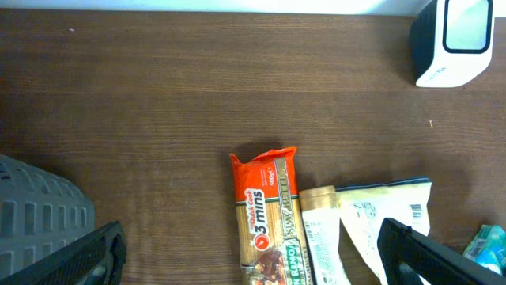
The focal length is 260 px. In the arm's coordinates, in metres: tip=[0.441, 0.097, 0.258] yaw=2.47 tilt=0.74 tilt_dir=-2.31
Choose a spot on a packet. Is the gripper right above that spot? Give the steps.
Packet: pixel (274, 257)
Where the gripper would land: (241, 221)
Offset right in the image ≈ 0.041 m
Offset up in the image ≈ -0.042 m
Image right, in the arm's axes = (cos(yaw), sin(yaw)) = (cos(2.47), sin(2.47)) = (-0.783, 0.622)
Image up, in the arm's axes = (-sin(yaw), cos(yaw)) = (-0.622, -0.783)
Move = offset right × image right + offset up × image up = 0.041 × (-0.783, 0.622) + (-0.042) × (-0.622, -0.783) = (-0.006, 0.058) m
New position = tip + move = (0.441, 0.097) + (-0.006, 0.058) = (0.435, 0.155) m
Distance to move = √((-0.006)² + 0.058²) = 0.058 m
Lined up (within 0.02 m)? 0.058 ≥ 0.02, so no
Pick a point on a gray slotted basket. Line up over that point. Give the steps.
Gray slotted basket: pixel (46, 210)
Where the gripper would land: (241, 221)
Offset right in the image ≈ -0.182 m
Offset up in the image ≈ 0.009 m
Image right, in the arm's axes = (cos(yaw), sin(yaw)) = (cos(2.47), sin(2.47)) = (-0.783, 0.622)
Image up, in the arm's axes = (-sin(yaw), cos(yaw)) = (-0.622, -0.783)
Move = offset right × image right + offset up × image up = -0.182 × (-0.783, 0.622) + 0.009 × (-0.622, -0.783) = (0.137, -0.120) m
New position = tip + move = (0.441, 0.097) + (0.137, -0.120) = (0.578, -0.023) m
Distance to move = √(0.137² + (-0.120)²) = 0.182 m
Lined up to begin with (within 0.02 m)? 0.182 ≥ 0.02, so no
